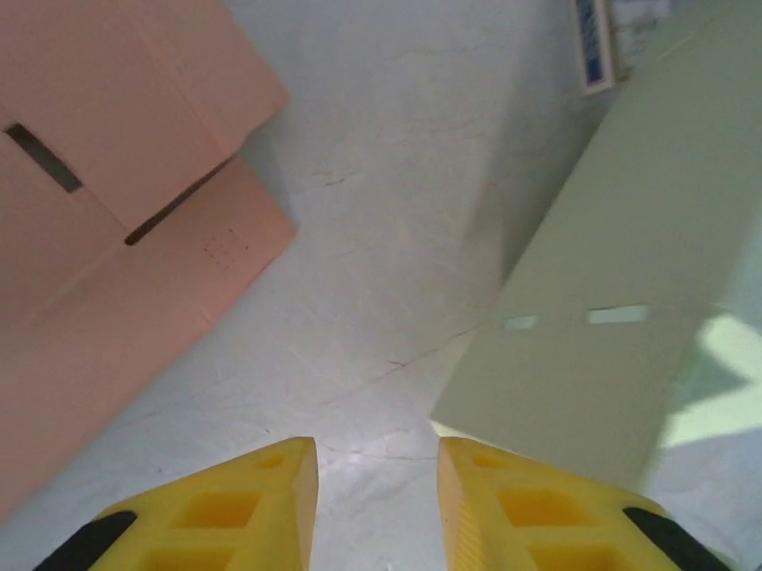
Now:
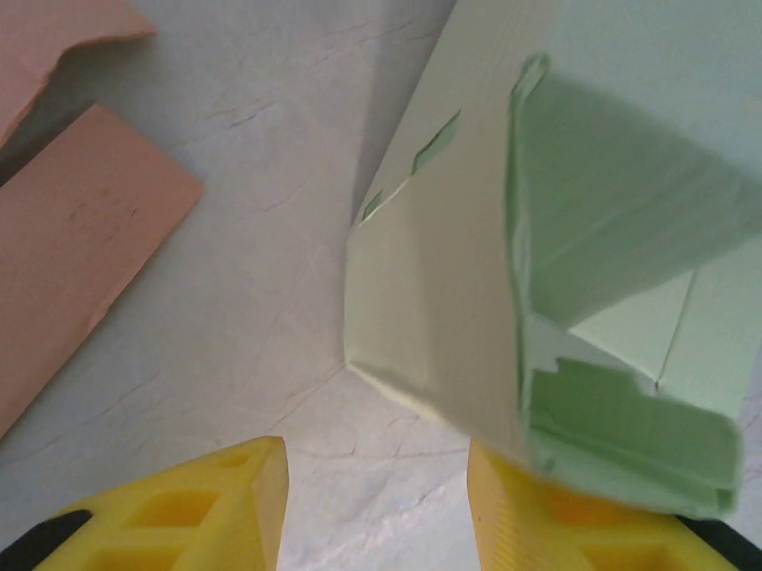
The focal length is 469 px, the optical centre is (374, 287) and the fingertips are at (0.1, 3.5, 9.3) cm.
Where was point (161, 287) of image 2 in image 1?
[250, 306]
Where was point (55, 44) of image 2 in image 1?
[242, 128]
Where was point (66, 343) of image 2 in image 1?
[180, 346]
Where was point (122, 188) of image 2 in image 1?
[242, 229]
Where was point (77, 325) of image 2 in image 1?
[189, 334]
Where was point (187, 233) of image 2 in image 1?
[278, 266]
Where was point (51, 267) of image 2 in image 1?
[182, 287]
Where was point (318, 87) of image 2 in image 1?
[394, 163]
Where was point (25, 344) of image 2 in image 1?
[154, 344]
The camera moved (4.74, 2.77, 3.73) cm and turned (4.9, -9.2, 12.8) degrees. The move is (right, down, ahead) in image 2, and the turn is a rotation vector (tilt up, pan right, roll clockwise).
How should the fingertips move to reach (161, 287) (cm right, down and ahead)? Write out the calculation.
Match in image 1: (250, 306)
Lens distortion: small
Corrected for the turn = (250, 306) rotated by (-4.9, 9.2, -12.8) degrees = (338, 363)
Disparity in x = 338 - 161 = 177 px
Pixels from centre = 338 - 374 = -36 px
Depth = (focal length * move right - pixels from centre * move ahead) / disparity = (469 * 4.74 - (-36) * 3.73) / 177 = (2223.06 - (-134.28)) / 177 = 2357.34 / 177 = 13.3 cm
Right of the camera = (x - centre x) * depth / focal length = (161 - 374) * 13.3 / 469 = -6.0 cm
Down from the camera = (y - centre y) * depth / focal length = (287 - 287) * 13.3 / 469 = 0.0 cm
From the fingertips = (right, down, depth) - fingertips = (-6.0, 0.0, 13.3) - (0.1, 3.5, 9.3) = (-6.1, -3.5, 4.0) cm
Between the fingers? no
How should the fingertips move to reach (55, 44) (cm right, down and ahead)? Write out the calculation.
Match in image 1: (242, 128)
Lens distortion: small
Corrected for the turn = (242, 128) rotated by (-4.9, 9.2, -12.8) degrees = (296, 199)
Disparity in x = 296 - 55 = 241 px
Pixels from centre = 296 - 374 = -78 px
Depth = (focal length * move right - pixels from centre * move ahead) / disparity = (469 * 4.74 - (-78) * 3.73) / 241 = (2223.06 - (-290.94)) / 241 = 2514 / 241 = 10.4 cm
Right of the camera: about -7.2 cm
Down from the camera: about -5.5 cm
From the fingertips = (right, down, depth) - fingertips = (-7.2, -5.5, 10.4) - (0.1, 3.5, 9.3) = (-7.3, -9.0, 1.1) cm
Between the fingers? no
